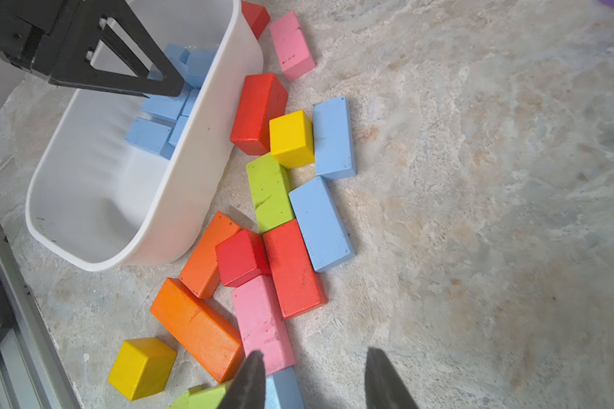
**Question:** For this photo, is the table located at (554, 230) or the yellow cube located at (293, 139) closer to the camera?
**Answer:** the table

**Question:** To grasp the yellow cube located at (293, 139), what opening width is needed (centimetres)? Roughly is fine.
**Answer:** 3 centimetres

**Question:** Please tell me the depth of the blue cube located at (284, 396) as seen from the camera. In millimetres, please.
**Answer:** 188 millimetres

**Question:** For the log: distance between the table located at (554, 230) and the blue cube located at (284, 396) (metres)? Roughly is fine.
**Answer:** 0.19 metres

